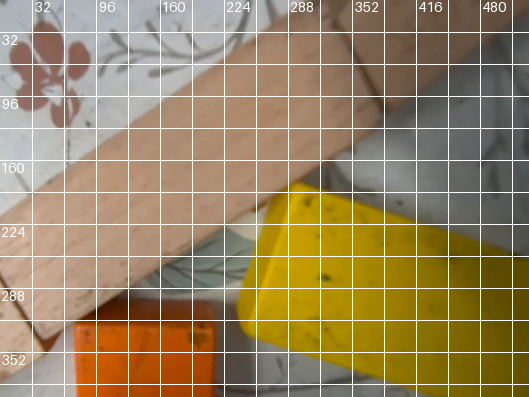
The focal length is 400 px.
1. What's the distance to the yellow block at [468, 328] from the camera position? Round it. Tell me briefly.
Somewhere near 9 centimetres.
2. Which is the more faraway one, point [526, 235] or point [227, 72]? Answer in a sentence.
Point [526, 235] is deeper.
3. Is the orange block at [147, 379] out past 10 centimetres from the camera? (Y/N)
N
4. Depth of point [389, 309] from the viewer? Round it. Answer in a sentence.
That's 9 centimetres.
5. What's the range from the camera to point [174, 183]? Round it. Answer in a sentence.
It's roughly 7 centimetres from the lens.
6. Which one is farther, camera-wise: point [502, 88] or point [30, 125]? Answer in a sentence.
Point [502, 88], it's more distant.
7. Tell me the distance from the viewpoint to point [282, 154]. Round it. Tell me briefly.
Around 8 centimetres.
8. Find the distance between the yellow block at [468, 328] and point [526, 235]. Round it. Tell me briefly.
About 3 centimetres apart.
